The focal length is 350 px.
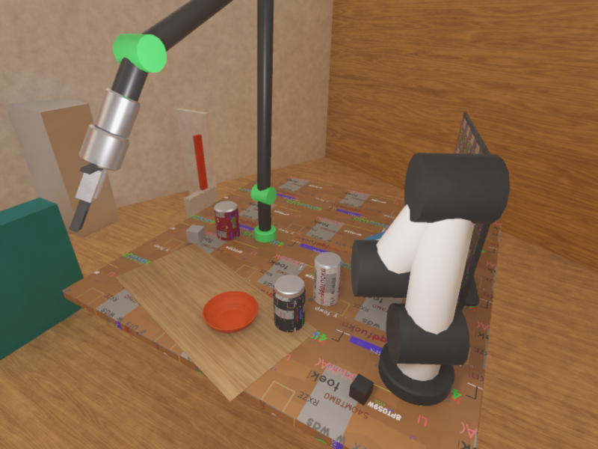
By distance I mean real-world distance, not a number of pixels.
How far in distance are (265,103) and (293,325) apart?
1.875ft

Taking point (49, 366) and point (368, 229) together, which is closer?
point (368, 229)

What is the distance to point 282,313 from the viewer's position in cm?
76.6

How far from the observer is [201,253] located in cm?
106.4

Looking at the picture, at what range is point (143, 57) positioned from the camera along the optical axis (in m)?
0.530

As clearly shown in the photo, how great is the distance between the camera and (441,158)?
0.512 m

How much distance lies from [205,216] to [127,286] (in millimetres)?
408

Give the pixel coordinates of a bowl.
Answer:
(230, 311)

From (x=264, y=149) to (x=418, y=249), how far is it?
1.862 feet

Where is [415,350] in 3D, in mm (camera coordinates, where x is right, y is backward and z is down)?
(198, -603, 215)

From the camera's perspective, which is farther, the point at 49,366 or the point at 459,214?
the point at 49,366

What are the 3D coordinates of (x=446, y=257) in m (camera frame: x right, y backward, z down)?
(0.228, -0.547, 0.050)

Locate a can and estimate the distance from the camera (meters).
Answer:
[226,221], 1.088 meters

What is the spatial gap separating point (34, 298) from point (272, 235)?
1.572m

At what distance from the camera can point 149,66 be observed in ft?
1.774

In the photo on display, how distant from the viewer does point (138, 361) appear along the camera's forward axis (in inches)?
71.65

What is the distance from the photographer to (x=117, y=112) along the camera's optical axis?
1.793ft

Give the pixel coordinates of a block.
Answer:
(196, 234)

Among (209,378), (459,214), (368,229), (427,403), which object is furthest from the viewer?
(368,229)

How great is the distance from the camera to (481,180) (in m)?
0.495
